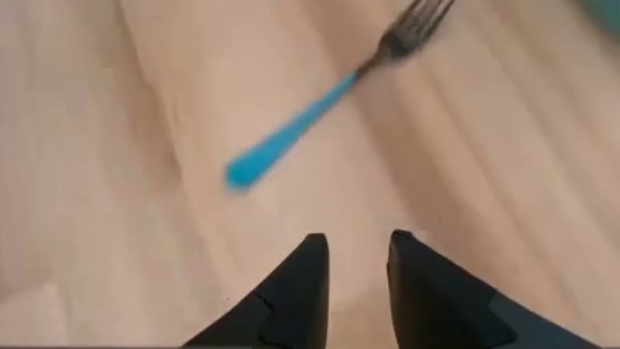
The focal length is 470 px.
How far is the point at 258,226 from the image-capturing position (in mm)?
268

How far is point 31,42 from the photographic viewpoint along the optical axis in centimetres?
32.8

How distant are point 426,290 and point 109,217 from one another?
244 millimetres

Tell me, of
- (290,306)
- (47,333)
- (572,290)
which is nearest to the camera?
(290,306)

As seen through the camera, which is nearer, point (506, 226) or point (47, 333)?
point (506, 226)

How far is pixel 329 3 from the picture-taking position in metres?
0.30

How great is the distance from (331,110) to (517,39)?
11.9 centimetres

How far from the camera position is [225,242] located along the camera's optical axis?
268mm

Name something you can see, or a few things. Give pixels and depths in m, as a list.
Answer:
- blue-handled fork [291,132]: 0.280 m

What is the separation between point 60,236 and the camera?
284mm

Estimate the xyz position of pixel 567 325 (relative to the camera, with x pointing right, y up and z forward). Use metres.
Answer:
(0.128, -0.075, 0.232)

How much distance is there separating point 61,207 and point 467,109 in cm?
25.1

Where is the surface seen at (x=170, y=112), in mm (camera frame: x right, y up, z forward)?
(-88, 39, 297)

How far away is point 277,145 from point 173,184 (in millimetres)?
67

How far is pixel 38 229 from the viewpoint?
0.29 metres

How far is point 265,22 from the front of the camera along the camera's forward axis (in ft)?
1.00

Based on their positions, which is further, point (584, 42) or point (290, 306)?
point (584, 42)

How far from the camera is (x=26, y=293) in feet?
0.91
